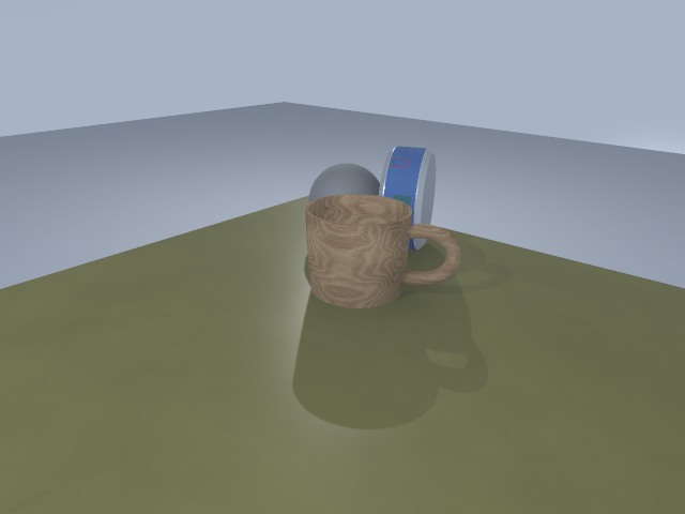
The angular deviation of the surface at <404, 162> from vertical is 58 deg.
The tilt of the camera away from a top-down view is 68 deg.
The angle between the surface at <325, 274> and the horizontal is 85 deg.
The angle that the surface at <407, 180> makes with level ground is 55 deg.
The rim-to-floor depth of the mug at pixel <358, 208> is 52 mm.
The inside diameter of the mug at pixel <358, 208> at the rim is 69 mm.
